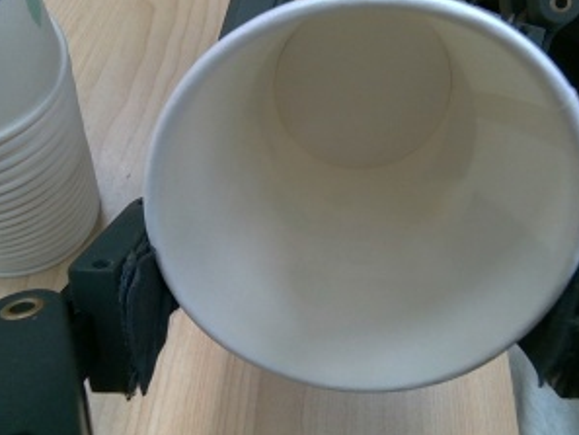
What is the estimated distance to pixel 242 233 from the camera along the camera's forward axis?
0.099 m

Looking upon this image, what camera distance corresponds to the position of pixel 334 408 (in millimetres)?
198

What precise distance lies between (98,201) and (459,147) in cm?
17.2

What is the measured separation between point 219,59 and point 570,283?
0.235 feet

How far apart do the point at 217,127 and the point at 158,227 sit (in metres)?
0.024

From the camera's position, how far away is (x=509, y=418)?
0.718 ft

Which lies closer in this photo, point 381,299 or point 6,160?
point 381,299

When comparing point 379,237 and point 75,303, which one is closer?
point 75,303

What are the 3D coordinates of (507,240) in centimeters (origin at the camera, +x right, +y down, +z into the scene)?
(4.3, 0.5, 8.4)

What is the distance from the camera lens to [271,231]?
0.355 ft

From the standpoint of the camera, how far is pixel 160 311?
0.085 metres

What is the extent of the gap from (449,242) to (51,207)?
0.143 metres

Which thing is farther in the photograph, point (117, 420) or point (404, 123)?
point (117, 420)

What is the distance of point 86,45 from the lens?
0.254 meters

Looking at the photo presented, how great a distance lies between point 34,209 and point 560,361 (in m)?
0.163

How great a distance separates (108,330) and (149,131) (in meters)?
0.186

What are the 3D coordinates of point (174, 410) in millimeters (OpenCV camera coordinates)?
(-49, 82, 180)

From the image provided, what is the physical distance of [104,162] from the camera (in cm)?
22.3

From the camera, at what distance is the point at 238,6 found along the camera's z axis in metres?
0.090

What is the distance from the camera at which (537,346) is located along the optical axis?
0.264 feet

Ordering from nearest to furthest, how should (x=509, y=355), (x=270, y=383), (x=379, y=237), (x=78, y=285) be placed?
(x=78, y=285), (x=379, y=237), (x=270, y=383), (x=509, y=355)

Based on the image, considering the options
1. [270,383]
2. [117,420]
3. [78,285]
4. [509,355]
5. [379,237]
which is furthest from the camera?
[509,355]

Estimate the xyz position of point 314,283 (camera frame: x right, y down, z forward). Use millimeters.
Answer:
(6, 16, 102)
